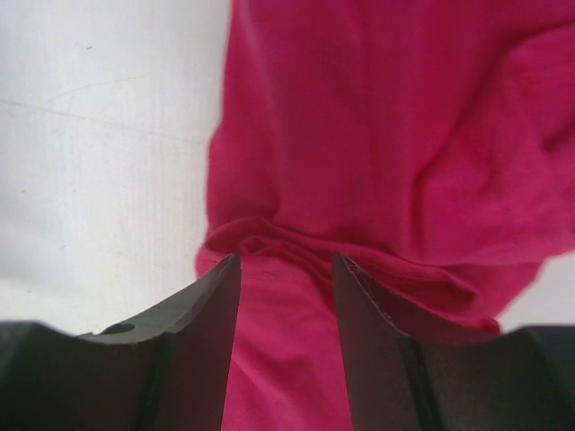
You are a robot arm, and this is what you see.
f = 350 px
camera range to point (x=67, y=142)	8.1 in
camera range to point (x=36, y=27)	7.2 in
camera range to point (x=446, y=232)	6.2 in
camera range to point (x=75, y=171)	8.4 in
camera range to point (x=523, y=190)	5.6 in
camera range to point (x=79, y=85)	7.5 in
